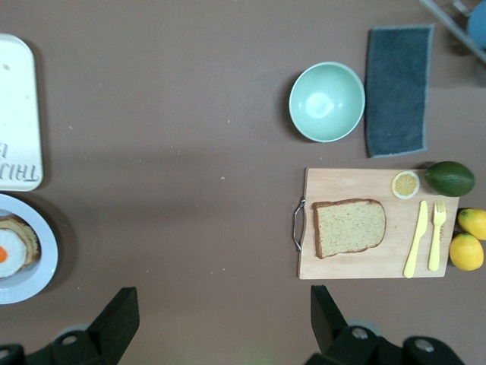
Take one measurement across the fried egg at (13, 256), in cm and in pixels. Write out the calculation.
Actual span ~ 7.9 cm
Endpoints: (13, 231), (13, 273)
Span in the image = 273 - 231 = 42 px
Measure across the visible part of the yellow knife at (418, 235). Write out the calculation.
Actual span ~ 16.9 cm
Endpoints: (408, 278), (426, 202)
Span in the image = sqrt((426 - 408)**2 + (278 - 202)**2) = 78 px
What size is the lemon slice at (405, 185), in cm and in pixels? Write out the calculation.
Actual span ~ 5.6 cm
Endpoints: (405, 171), (405, 198)
Span in the image = 198 - 171 = 27 px
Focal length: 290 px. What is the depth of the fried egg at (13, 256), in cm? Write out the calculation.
Depth = focal length * actual span / span in the image = 290 * 7.9 / 42 = 54.5 cm
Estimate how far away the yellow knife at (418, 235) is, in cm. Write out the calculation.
Depth = focal length * actual span / span in the image = 290 * 16.9 / 78 = 62.8 cm
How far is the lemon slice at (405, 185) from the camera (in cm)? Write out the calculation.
Depth = focal length * actual span / span in the image = 290 * 5.6 / 27 = 60.1 cm
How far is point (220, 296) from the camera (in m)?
0.622
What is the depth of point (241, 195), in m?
0.579
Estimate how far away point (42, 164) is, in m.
0.537
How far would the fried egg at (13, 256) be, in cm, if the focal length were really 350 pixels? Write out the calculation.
Depth = focal length * actual span / span in the image = 350 * 7.9 / 42 = 65.8 cm
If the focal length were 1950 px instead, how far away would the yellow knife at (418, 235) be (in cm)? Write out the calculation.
Depth = focal length * actual span / span in the image = 1950 * 16.9 / 78 = 422.5 cm
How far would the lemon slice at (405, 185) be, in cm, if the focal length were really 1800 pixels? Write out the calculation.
Depth = focal length * actual span / span in the image = 1800 * 5.6 / 27 = 373.3 cm
